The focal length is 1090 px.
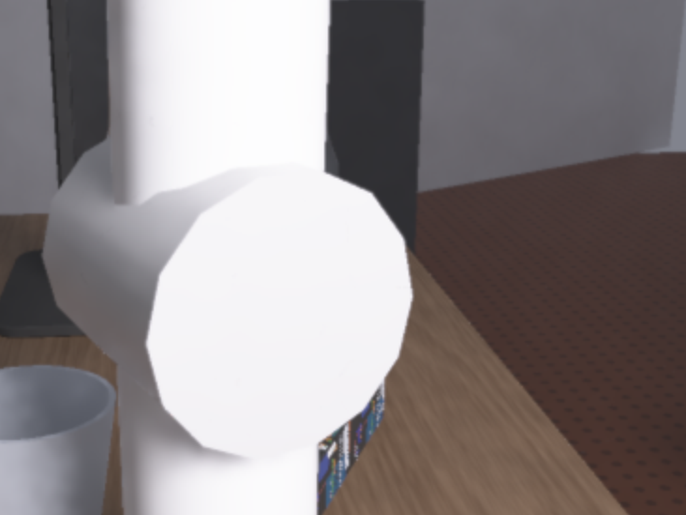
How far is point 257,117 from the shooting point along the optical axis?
1.127ft

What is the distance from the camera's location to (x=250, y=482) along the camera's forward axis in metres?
0.379

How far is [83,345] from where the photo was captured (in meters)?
0.832

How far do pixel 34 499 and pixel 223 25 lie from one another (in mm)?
271

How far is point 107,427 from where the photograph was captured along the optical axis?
52.2 centimetres

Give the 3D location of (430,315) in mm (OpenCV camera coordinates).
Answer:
(72, 48, 915)

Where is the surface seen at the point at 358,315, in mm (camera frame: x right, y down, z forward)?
(5, 19, 365)

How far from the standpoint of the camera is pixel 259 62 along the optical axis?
13.34 inches

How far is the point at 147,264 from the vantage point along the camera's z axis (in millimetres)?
330

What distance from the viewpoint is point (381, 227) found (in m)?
0.360

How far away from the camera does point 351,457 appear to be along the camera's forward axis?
0.650 meters

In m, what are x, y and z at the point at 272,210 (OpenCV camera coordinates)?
(-0.022, -0.015, 0.336)

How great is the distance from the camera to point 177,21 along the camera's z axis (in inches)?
13.05
